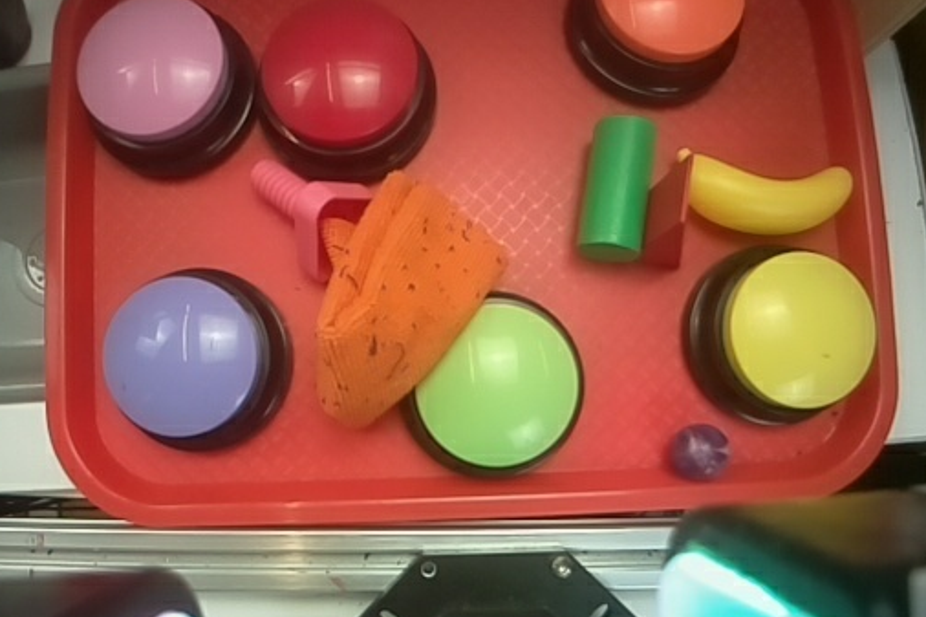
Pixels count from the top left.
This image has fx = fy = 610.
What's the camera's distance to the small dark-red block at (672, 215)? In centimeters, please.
roughly 25.9 cm

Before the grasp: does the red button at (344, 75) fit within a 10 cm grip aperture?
yes

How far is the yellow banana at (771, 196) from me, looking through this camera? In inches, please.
roughly 10.9 in

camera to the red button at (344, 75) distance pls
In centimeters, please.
roughly 26.2 cm

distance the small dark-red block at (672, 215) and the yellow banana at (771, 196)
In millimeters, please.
roughly 60 mm

